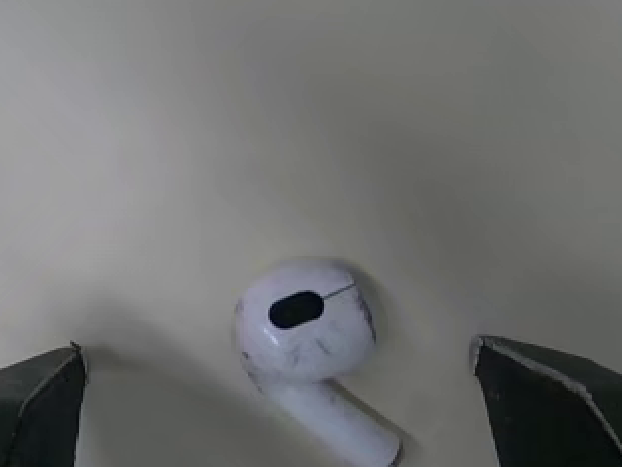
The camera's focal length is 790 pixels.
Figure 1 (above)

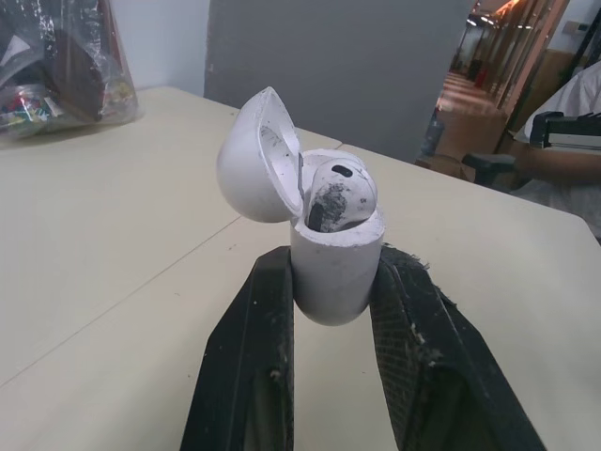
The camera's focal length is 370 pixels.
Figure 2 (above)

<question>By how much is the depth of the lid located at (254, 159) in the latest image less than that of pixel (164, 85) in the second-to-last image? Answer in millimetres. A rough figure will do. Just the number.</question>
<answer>31</answer>
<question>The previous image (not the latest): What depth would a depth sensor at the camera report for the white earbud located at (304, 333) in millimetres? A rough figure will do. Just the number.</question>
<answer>99</answer>
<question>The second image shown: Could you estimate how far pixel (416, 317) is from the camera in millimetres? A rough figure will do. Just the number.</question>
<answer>65</answer>
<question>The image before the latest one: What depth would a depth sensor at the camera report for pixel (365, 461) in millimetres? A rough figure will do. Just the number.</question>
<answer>103</answer>
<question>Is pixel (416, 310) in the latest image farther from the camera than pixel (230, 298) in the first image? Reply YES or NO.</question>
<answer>NO</answer>
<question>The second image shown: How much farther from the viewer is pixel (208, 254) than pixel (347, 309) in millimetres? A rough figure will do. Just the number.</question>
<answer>242</answer>
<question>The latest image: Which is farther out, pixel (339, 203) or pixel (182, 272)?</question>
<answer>pixel (182, 272)</answer>
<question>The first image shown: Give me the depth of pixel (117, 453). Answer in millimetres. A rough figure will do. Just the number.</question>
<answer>104</answer>
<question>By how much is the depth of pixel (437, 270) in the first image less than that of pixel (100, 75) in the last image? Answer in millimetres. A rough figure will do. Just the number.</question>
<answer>384</answer>
